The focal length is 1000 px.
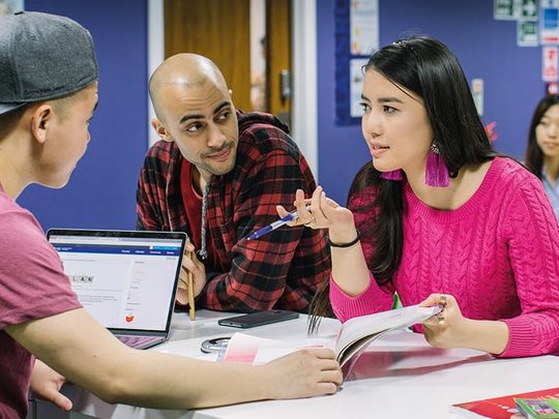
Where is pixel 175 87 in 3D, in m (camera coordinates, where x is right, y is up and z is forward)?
(-0.29, 0.34, 2.77)

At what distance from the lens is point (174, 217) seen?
2957 millimetres

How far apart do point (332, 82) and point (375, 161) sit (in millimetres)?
3672

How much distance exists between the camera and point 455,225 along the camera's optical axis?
2.44 m

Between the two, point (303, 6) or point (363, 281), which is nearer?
point (363, 281)

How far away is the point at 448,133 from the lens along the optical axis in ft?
7.84

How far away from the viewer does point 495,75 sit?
676 centimetres

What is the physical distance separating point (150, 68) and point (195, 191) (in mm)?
2417

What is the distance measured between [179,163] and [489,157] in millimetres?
966

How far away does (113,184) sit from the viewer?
16.9 ft

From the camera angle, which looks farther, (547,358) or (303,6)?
(303,6)

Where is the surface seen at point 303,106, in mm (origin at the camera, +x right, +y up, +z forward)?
(145, 617, 5951)

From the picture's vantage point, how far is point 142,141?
5.25 metres

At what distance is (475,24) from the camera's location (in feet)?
21.7

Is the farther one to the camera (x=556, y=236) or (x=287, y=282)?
(x=287, y=282)

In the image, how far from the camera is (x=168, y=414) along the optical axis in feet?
6.23

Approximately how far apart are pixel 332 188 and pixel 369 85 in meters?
3.67

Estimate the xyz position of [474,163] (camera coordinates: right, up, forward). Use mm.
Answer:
(480, 112, 2447)

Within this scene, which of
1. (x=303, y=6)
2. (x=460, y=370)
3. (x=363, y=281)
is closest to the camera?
(x=460, y=370)

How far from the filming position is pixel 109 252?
2.52 meters

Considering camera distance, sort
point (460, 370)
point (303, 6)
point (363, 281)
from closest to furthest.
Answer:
point (460, 370)
point (363, 281)
point (303, 6)

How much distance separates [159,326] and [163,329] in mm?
12

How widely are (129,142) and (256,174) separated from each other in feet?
8.22
